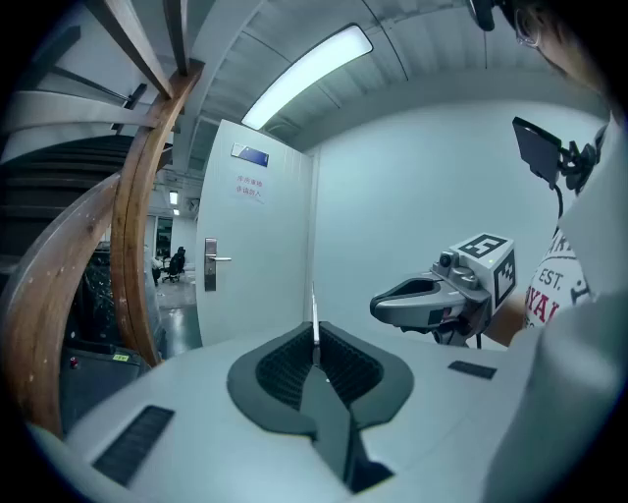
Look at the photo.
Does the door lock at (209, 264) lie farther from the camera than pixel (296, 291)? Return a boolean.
False
